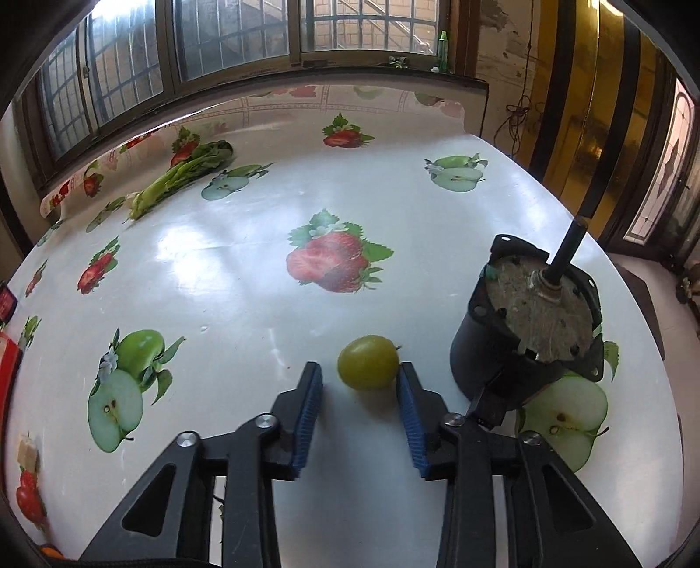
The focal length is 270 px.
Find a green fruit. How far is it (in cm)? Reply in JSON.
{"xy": [368, 363], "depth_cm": 11.4}
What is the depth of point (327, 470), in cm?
10.1
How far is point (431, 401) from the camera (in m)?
0.091
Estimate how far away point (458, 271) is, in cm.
17.4
